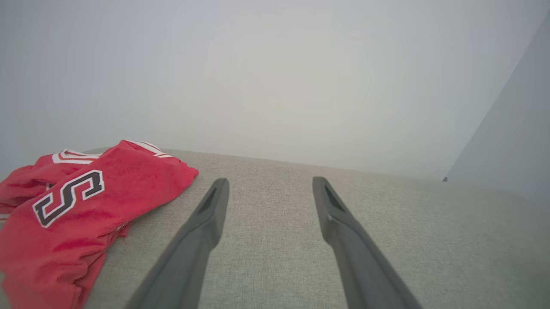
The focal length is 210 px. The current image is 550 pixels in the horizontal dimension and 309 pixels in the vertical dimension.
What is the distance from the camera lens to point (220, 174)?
1.219ft

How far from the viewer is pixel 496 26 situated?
1.663ft

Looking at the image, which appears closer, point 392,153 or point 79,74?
point 79,74

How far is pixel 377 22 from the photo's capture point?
0.49 m

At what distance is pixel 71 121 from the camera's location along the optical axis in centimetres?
55.5

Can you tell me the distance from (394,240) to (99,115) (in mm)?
736

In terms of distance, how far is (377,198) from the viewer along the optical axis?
1.232ft

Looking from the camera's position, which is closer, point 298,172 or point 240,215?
point 240,215

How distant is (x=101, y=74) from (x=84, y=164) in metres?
0.40

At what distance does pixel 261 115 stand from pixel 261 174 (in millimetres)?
252

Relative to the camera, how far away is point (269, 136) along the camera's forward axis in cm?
62.1

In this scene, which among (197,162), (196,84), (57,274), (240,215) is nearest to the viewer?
(57,274)

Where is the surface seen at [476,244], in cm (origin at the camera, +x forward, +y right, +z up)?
(31.4, 31.5, -12.7)

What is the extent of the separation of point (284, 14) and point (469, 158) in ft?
2.56

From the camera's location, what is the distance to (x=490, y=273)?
10.63 inches

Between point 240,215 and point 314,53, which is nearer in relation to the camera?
point 240,215

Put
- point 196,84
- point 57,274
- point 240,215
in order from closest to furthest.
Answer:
1. point 57,274
2. point 240,215
3. point 196,84

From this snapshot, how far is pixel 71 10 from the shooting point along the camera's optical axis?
428 mm

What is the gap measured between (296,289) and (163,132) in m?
0.55

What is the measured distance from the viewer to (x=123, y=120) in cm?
56.6

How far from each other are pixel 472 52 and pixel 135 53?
0.87 metres

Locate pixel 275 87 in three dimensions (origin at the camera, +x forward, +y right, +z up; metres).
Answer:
(0.552, 0.000, 0.201)

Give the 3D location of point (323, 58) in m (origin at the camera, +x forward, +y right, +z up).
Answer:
(0.524, 0.120, 0.267)
